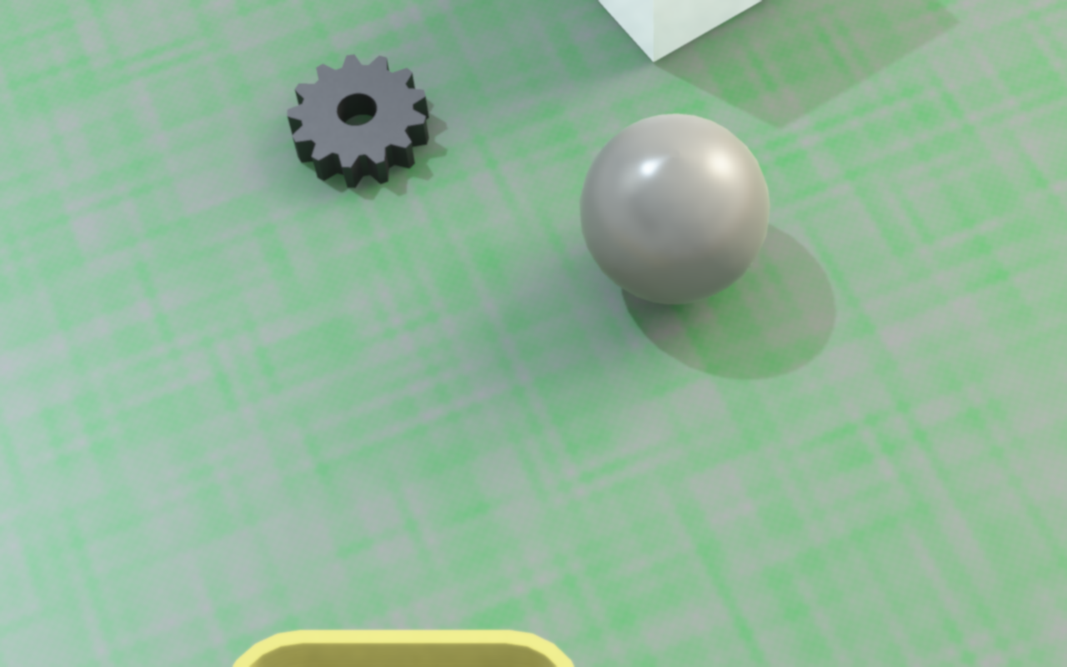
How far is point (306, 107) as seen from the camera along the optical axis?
1.641ft

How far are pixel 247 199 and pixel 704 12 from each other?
121mm

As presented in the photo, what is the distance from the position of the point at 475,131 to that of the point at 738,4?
0.074 meters

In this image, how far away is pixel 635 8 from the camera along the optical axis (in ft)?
1.651

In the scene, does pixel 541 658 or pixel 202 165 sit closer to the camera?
pixel 541 658

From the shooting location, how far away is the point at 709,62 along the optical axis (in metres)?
0.512

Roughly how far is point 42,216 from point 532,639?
174 millimetres

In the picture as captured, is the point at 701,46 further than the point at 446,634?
Yes

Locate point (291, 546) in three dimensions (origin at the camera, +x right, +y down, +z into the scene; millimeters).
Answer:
(-53, 47, 450)

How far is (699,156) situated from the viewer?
1.462ft

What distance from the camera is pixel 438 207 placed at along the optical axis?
494mm

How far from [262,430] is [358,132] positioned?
0.079m

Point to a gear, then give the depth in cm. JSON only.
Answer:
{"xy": [368, 140], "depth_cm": 49.4}

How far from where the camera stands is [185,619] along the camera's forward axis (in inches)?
17.44

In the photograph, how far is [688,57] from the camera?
0.513m

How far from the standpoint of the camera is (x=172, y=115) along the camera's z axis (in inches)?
20.17

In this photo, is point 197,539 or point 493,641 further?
point 197,539

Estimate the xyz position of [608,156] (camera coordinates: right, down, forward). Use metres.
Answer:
(0.017, -0.039, 0.454)
